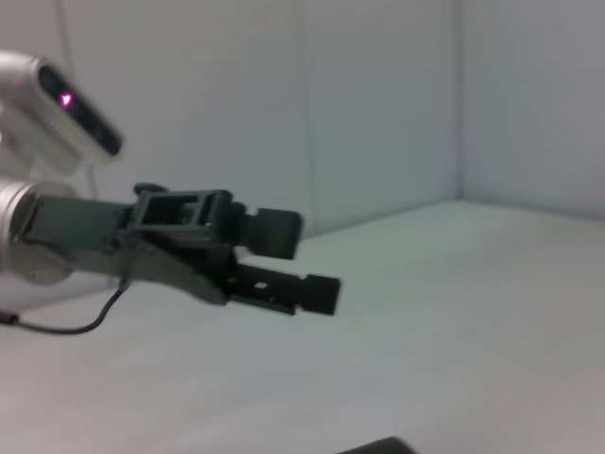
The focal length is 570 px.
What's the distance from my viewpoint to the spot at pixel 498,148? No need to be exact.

1136 mm

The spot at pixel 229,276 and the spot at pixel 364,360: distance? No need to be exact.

256 mm

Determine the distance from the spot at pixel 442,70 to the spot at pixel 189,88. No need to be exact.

553 mm

